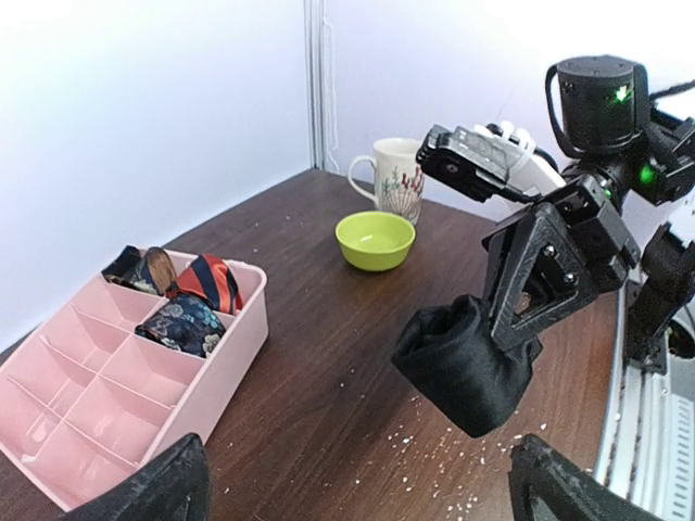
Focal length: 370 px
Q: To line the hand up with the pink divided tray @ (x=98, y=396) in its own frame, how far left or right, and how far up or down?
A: The gripper should go 0.254m to the left and 0.140m down.
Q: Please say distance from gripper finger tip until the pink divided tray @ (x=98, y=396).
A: I'd put it at 0.322m.
